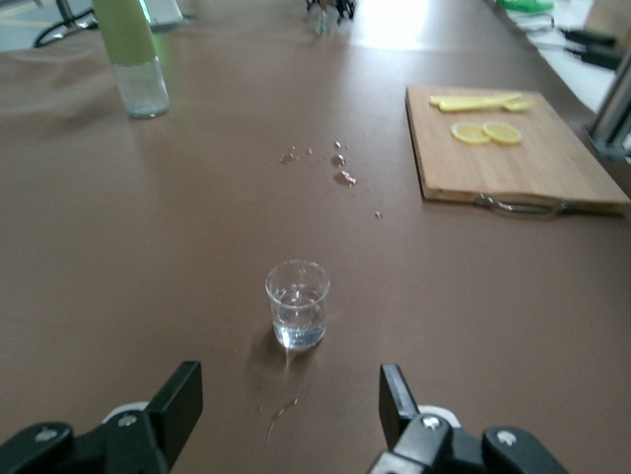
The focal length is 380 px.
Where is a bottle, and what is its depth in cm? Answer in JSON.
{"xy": [123, 25], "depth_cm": 53.7}
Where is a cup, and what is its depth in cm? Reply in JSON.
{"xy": [297, 285], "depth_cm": 36.2}
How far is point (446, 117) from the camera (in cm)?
59.6
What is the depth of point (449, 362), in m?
0.31
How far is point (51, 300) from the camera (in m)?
0.35
